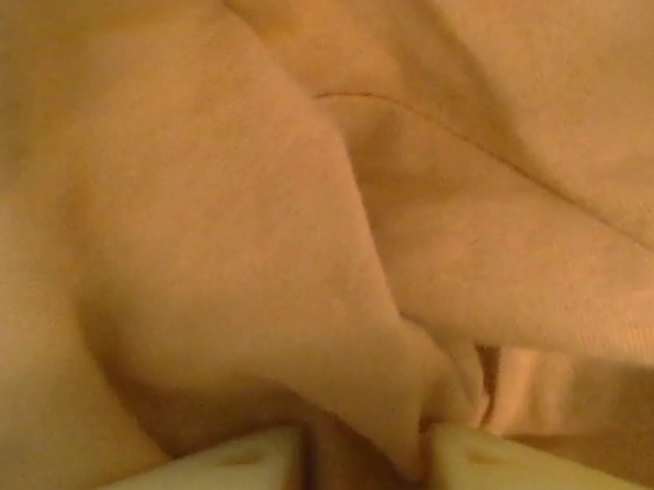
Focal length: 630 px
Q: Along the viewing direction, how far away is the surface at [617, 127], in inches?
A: 3.7 inches
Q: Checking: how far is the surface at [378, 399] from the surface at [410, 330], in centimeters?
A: 1.0 centimeters
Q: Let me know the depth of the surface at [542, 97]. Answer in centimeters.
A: 9.2 centimeters
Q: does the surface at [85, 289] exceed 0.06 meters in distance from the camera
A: Yes
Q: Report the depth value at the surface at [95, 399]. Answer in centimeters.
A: 8.0 centimeters
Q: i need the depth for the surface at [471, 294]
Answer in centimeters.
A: 8.6 centimeters
